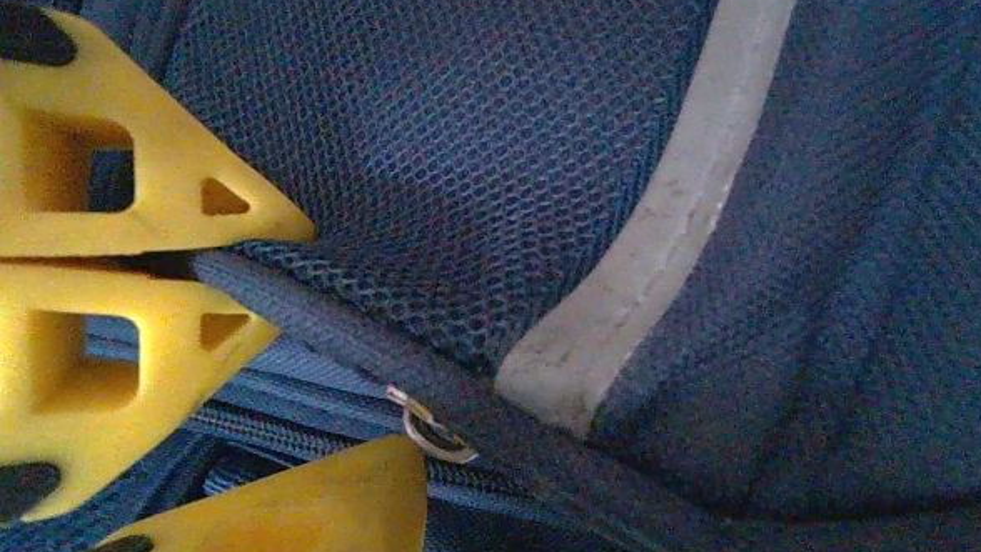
Question: which direction should the robot hand go, and how much, to face the bag located at (579,69) straight on
[centimetres] Round it.
Answer: Right by 0 centimetres, up by 5 centimetres.

Question: how far in front of the tool tip is the bag located at (579,69), along the approach
[centimetres] Round it.
Answer: 3 centimetres.

